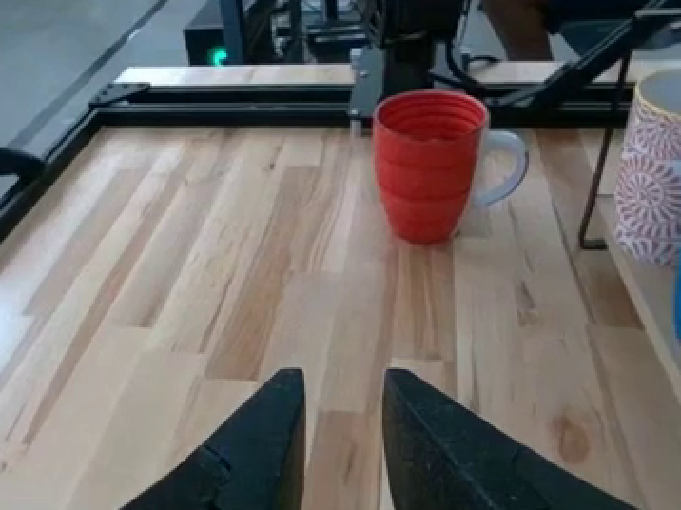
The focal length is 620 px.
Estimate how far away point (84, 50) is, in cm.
359.0
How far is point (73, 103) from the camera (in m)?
2.988
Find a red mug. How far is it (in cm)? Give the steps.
Pixel: (432, 122)
Edges: (441, 93), (460, 221)
Apparent size = √((460 − 441)² + (221 − 93)²) = 129 px
Physical size ≈ 10.1 cm
Depth = focal length × physical size / apparent size = 620 × 10.1 / 129 = 48.5 cm
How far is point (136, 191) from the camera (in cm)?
62.2
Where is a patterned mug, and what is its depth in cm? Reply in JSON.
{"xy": [678, 141], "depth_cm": 35.1}
